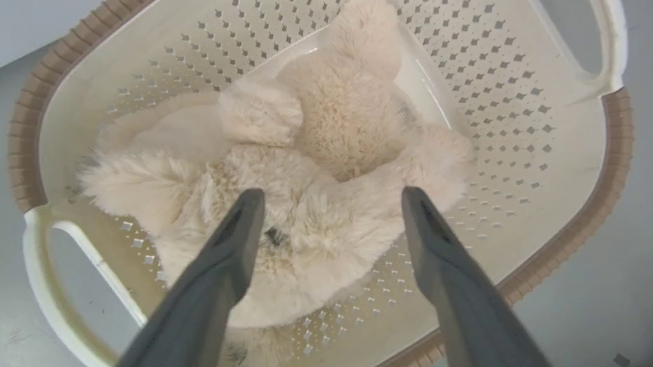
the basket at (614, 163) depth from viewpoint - 7.2 in
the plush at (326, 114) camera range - 8.5 in
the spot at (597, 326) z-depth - 14.0 in
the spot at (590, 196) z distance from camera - 7.4 in
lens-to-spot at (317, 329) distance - 9.2 in
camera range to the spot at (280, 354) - 8.6 in
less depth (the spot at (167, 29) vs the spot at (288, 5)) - the spot at (167, 29)
